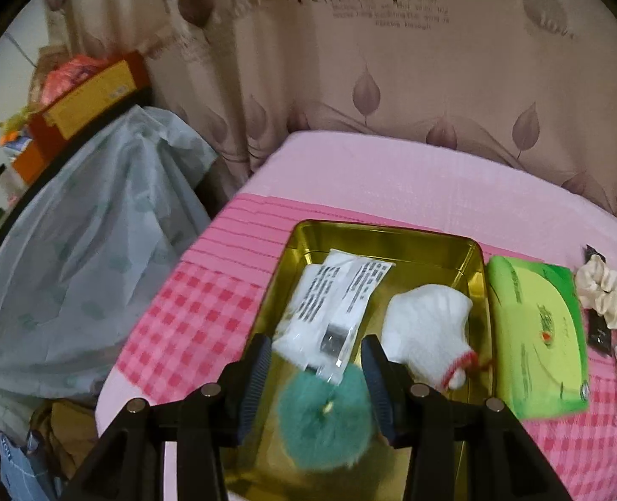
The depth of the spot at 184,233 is 71.3 centimeters.
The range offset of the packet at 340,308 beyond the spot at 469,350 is 4.1 centimeters.
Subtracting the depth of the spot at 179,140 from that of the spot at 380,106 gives -21.3 centimeters.
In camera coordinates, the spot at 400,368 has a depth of 8.5 centimeters.
